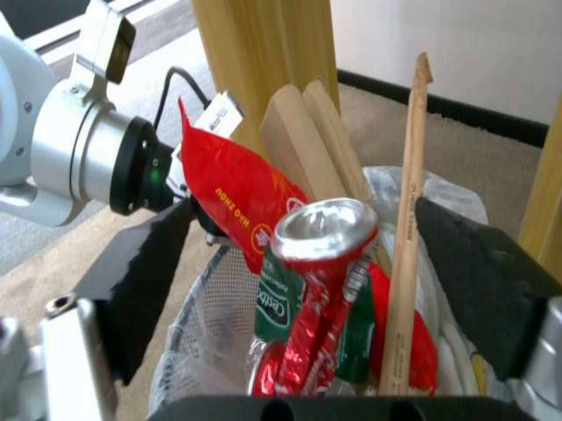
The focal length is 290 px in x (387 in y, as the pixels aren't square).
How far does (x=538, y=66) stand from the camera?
2.496 feet

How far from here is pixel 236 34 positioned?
762 millimetres

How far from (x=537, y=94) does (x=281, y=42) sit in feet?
2.40

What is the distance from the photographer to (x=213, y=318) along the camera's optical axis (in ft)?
0.85

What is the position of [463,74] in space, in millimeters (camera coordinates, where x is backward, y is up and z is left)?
(-930, 338, -600)

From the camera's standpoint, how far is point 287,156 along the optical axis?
0.27 meters

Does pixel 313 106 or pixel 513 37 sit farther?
pixel 513 37

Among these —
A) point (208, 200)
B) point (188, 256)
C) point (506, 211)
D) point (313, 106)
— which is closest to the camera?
point (208, 200)

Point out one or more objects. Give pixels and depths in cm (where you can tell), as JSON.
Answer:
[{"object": "crushed red can", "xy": [316, 274]}, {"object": "red wrapper", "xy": [235, 193], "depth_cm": 21.4}, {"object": "wooden stick", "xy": [407, 234]}]

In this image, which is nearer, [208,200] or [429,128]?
[208,200]

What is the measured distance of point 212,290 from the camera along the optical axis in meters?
0.26

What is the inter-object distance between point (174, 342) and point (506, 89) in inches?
40.87

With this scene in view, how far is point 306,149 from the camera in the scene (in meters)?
0.26

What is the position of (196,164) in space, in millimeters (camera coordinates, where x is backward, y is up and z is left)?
(-207, 25, 62)

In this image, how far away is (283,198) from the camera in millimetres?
225

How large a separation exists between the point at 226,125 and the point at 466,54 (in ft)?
3.12

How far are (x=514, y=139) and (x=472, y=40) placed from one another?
26.7cm

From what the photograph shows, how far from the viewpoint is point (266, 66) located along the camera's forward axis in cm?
84.7
